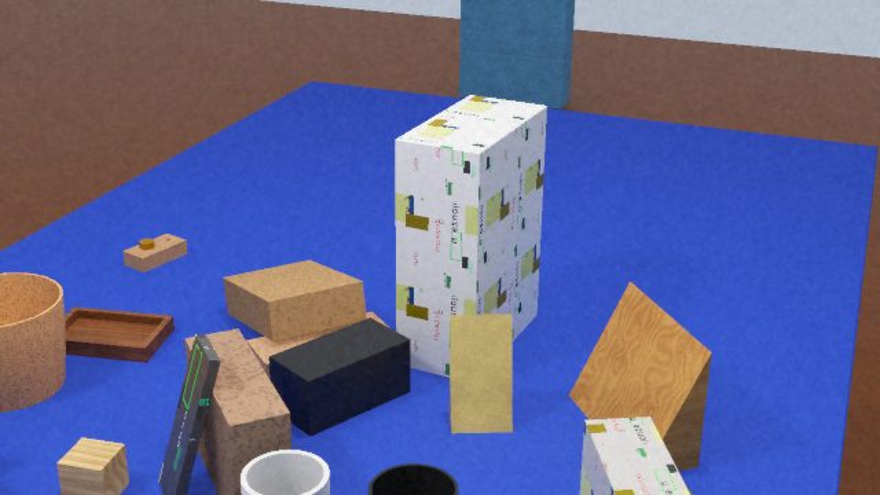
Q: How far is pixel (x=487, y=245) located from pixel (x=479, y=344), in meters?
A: 0.094
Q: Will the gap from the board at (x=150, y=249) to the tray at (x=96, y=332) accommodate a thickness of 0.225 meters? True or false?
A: False
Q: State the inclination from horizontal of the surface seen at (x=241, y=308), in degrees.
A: 90
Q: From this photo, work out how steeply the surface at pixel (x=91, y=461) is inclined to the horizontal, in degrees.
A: 1
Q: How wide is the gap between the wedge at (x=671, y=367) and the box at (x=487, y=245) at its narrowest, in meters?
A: 0.083
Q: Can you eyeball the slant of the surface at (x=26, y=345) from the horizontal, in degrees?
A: 86
